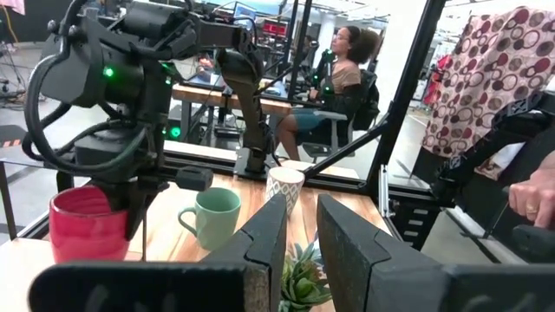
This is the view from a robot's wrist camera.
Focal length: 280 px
1. The teal mug near (215, 216) doesn't move. Which way, right or left, does the red mug near (87, 227) need to travel in the image to reach it?
right
2. relative to the camera, is the teal mug near (215, 216) farther or closer than the red mug near (87, 227)?
farther
